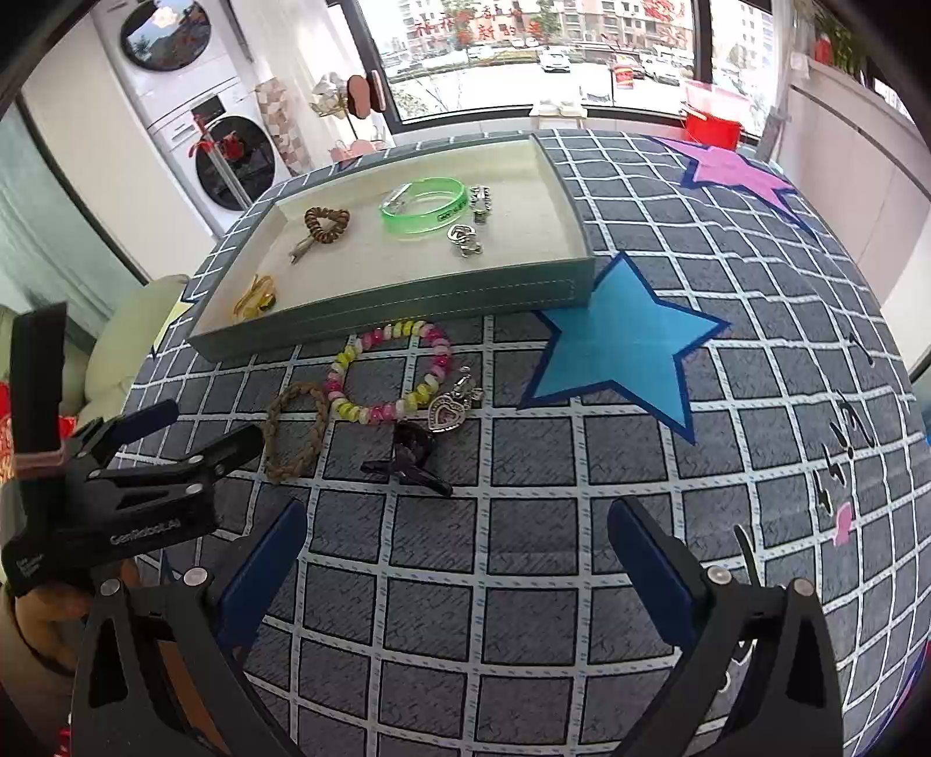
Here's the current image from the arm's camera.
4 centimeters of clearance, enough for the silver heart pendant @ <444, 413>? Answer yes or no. Yes
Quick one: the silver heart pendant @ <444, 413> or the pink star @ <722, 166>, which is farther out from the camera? The pink star lies farther out.
